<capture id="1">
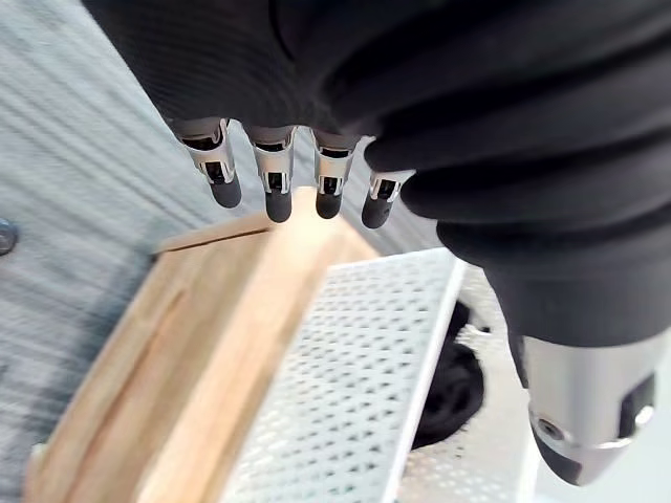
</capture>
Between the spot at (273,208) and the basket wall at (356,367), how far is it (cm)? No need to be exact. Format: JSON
{"value_cm": 11}
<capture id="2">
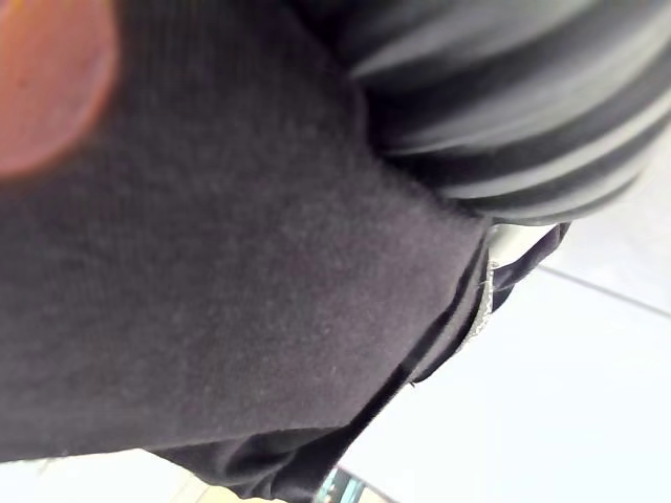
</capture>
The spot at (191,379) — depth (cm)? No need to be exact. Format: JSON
{"value_cm": 6}
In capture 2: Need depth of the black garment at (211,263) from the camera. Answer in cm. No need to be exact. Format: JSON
{"value_cm": 5}
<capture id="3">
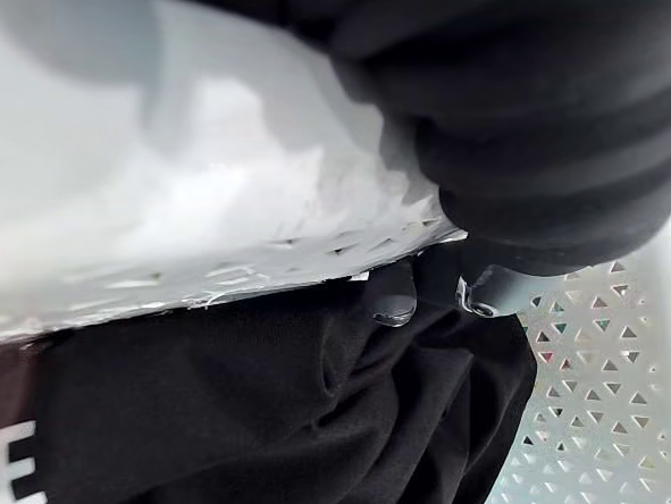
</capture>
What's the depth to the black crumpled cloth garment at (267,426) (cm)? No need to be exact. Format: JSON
{"value_cm": 9}
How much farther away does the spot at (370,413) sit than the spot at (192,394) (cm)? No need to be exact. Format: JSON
{"value_cm": 2}
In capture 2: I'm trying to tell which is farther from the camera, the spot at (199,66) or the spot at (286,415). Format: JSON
{"value": "spot at (286,415)"}
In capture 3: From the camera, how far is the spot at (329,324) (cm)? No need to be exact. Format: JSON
{"value_cm": 10}
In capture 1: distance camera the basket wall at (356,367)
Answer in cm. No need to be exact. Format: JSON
{"value_cm": 18}
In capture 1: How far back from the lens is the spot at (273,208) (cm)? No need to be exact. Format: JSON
{"value_cm": 19}
